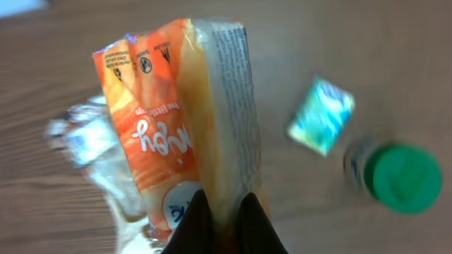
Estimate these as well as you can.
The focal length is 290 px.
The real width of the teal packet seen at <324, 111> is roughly 5.0 centimetres.
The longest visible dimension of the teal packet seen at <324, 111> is 7.4 centimetres.
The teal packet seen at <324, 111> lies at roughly 32.9 centimetres from the camera.
